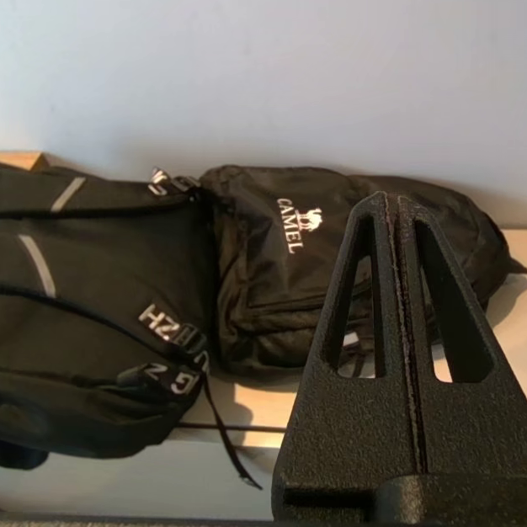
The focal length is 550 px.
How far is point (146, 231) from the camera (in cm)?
65.7
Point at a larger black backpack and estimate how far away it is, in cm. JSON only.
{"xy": [11, 284], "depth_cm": 52.9}
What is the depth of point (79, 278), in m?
0.555
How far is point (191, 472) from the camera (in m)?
0.745
